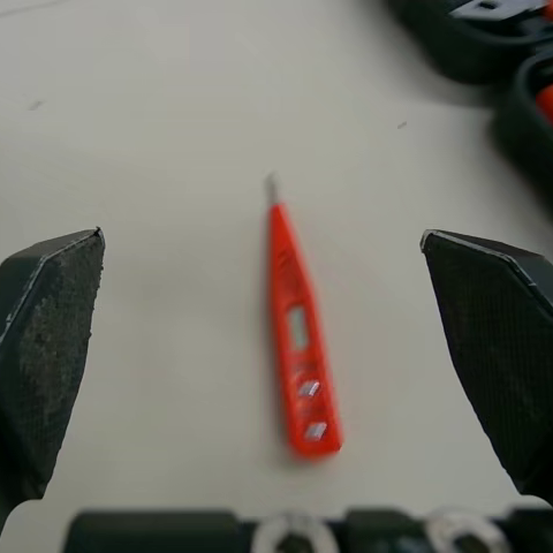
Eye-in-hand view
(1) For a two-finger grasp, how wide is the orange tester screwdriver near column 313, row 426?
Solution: 1.7cm.
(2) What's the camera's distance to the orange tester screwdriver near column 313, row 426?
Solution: 15.5cm.
